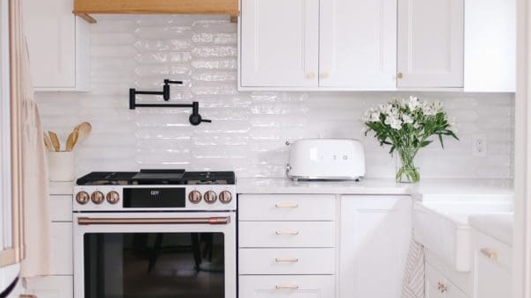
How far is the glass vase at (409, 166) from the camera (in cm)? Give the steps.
Endpoints: (407, 148), (407, 183)
True size: about 18.7 cm
Size in pixels = 183 - 148 = 35 px
Focal length: about 830 px
Distance from the camera = focal length * true size / size in pixels = 830 * 18.7 / 35 = 443.5 cm
